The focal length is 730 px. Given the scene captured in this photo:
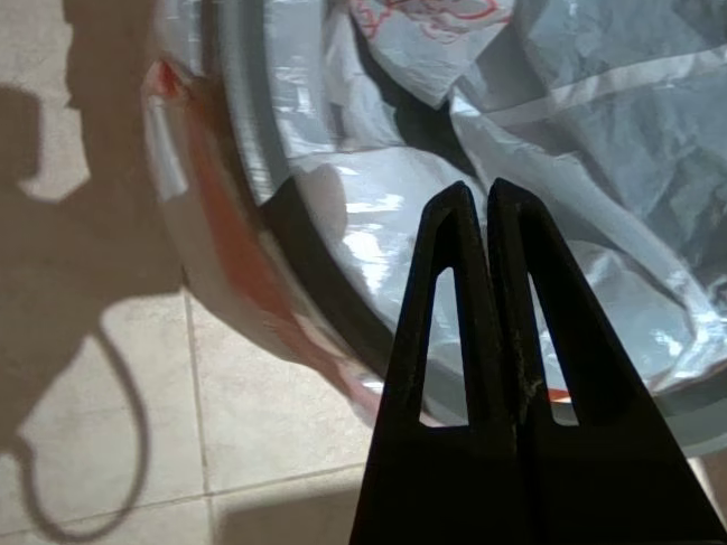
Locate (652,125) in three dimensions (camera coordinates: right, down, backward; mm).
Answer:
(121, -61, -295)

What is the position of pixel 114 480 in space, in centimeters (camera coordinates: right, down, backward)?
(-15.8, 13.2, -48.4)

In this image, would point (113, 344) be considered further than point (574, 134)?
Yes

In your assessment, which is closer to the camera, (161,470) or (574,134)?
(574,134)

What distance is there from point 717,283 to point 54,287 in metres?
0.38

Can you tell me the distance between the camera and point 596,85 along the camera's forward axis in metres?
0.31

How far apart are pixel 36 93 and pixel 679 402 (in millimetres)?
398

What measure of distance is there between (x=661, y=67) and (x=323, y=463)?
0.35 m

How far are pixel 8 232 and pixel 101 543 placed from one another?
0.21 meters

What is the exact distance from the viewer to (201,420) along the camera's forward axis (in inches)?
19.36

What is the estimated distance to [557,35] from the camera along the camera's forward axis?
0.32 meters

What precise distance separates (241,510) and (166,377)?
10.5 cm

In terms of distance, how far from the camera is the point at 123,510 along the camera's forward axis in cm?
48.7

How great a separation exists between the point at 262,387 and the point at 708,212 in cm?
31.8

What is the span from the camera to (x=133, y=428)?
482 millimetres

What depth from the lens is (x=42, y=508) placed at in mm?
475

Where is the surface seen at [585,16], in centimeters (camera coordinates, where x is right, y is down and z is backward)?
(9.8, -11.4, -31.1)

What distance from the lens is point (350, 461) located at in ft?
1.71

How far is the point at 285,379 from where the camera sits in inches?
19.76

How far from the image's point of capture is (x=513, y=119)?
0.35 meters
